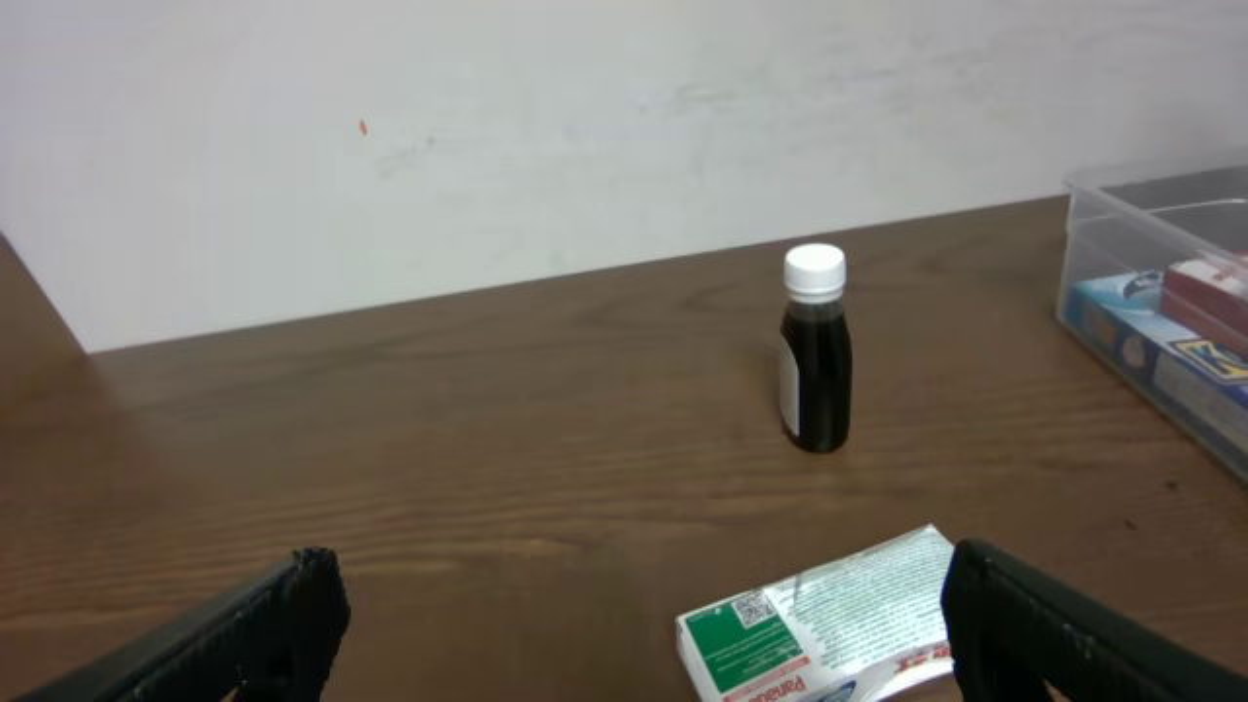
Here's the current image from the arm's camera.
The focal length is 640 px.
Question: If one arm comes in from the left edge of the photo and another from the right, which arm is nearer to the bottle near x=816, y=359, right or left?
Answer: Right.

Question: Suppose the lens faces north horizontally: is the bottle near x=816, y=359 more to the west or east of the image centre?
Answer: East.

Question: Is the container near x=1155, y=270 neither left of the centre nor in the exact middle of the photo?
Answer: Yes.

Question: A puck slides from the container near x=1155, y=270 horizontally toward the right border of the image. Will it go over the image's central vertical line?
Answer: No.

